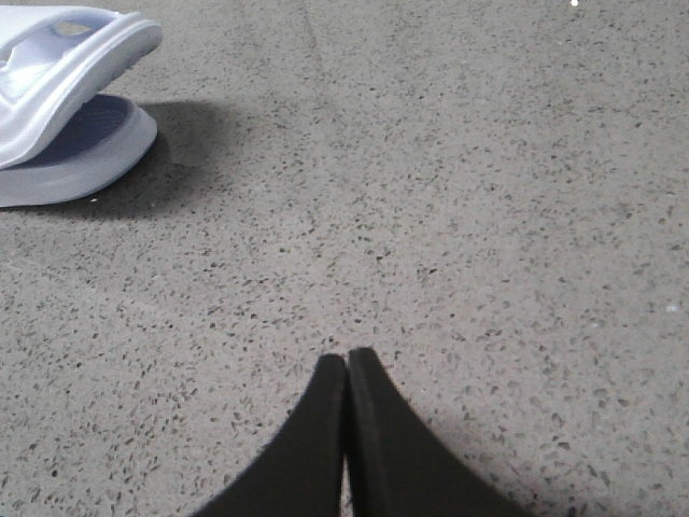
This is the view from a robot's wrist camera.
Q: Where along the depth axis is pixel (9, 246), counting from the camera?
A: Looks like 28.4 cm.
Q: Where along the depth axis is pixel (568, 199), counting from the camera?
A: Looks like 20.9 cm.
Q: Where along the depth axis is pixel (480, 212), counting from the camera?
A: Looks like 21.7 cm.
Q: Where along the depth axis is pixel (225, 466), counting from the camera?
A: Looks like 17.2 cm.
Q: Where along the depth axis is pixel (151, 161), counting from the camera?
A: Looks like 30.5 cm.
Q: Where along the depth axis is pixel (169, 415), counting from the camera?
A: Looks like 19.0 cm.
